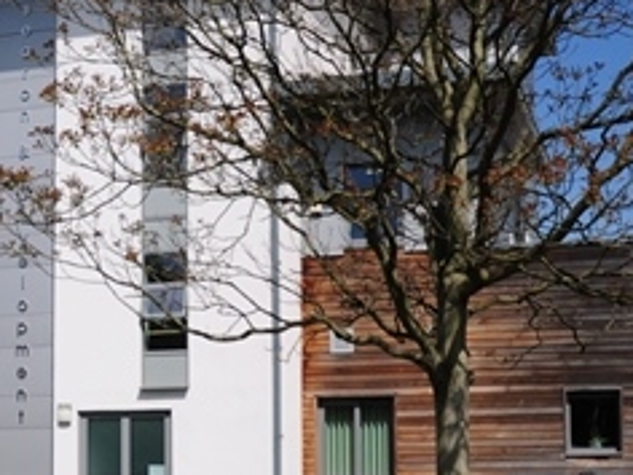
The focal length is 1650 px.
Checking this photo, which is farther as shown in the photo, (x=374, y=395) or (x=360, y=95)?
(x=374, y=395)

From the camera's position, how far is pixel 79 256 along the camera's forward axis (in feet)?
103

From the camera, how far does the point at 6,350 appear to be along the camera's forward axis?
1243 inches

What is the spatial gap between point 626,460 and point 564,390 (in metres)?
1.54

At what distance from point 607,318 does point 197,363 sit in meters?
7.52

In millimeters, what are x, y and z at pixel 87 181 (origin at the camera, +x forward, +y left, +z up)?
(31318, 4367, 1079)

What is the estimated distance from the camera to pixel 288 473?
98.4ft

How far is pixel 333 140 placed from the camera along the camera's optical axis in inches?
821

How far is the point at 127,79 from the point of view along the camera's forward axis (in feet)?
62.6

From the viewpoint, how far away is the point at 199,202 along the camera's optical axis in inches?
1205

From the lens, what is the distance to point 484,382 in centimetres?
2925

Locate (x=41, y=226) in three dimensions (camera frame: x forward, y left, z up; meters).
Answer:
(19.94, 3.34, 0.13)

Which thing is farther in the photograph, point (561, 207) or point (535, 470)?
point (535, 470)

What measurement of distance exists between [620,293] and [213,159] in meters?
4.92

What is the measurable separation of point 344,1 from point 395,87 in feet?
3.99

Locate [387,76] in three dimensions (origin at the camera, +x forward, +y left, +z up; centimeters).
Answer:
(2068, -87, 199)

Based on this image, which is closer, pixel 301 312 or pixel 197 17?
pixel 197 17

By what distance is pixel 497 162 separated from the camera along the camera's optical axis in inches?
726

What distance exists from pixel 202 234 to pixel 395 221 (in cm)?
932

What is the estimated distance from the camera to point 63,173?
103 ft

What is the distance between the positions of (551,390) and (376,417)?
3.19m
